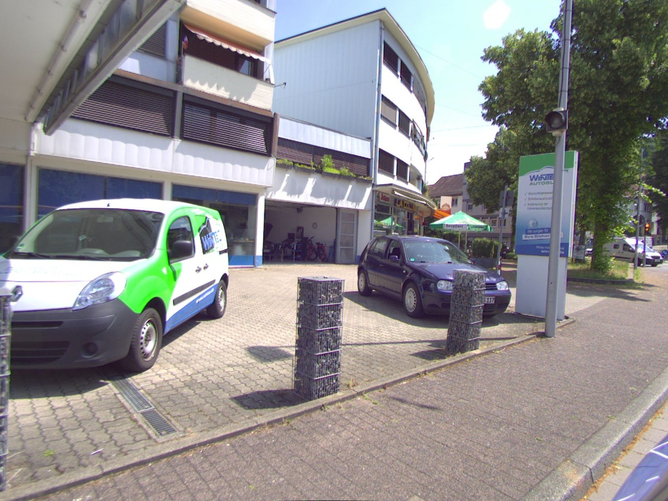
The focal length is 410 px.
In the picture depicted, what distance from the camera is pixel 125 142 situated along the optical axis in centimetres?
1223

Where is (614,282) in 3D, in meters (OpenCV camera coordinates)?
(10.04, 1.10, 14.93)

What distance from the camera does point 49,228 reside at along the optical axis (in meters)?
4.63

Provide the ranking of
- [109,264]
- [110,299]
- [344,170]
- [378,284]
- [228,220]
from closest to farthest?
[110,299]
[109,264]
[378,284]
[344,170]
[228,220]

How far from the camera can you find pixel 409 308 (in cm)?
747

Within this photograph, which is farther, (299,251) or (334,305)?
(299,251)

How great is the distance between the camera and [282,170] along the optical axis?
16.8 meters

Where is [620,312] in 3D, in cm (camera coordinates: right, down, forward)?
(623, 130, 910)

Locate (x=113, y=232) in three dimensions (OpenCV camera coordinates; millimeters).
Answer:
(-3067, -244, 5731)

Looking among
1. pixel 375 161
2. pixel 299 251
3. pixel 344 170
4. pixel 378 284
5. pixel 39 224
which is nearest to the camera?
pixel 39 224

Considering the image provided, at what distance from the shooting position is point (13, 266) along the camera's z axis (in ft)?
12.4

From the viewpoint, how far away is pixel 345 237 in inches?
800

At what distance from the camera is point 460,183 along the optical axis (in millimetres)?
75990

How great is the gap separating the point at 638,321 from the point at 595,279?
790cm

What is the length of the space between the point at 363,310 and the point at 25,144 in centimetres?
977

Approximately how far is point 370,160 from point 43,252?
17227 millimetres

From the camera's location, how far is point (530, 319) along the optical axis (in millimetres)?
7623

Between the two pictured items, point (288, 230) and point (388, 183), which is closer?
point (388, 183)

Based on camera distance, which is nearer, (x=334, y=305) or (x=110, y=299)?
(x=110, y=299)

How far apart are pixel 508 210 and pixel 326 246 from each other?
13929mm

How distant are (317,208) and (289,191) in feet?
17.0

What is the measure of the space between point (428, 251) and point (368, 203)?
442 inches

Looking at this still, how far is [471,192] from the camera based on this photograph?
4221cm
